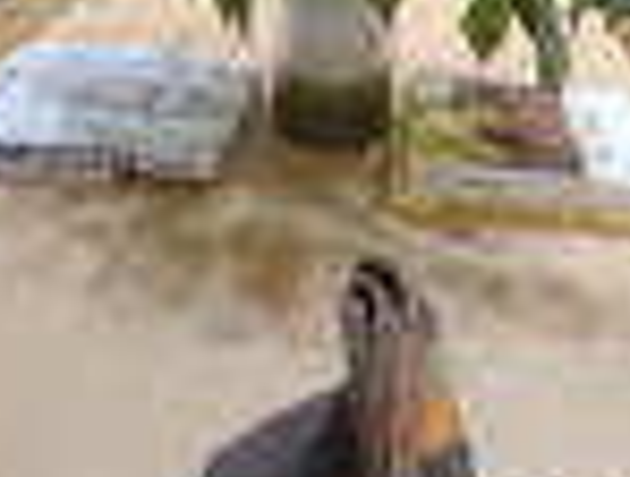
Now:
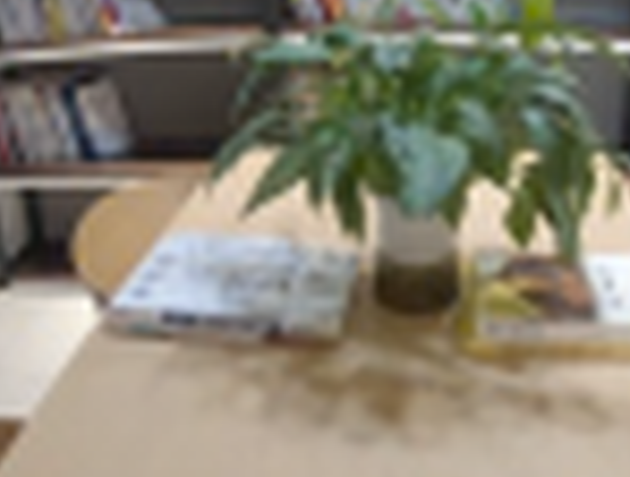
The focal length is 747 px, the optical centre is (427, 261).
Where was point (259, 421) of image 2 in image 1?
[86, 297]
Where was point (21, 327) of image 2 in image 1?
out of view
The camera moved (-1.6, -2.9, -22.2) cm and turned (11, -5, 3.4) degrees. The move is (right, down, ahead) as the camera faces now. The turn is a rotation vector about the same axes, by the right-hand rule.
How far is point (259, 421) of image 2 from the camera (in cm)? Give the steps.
Match in image 1: (86, 297)
Lens distortion: too large to triangulate
Depth by eye ≈ 64.9 cm
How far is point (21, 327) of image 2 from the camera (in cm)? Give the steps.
Match in image 1: out of view, so can't triangulate
Depth by eye ≈ 215.6 cm
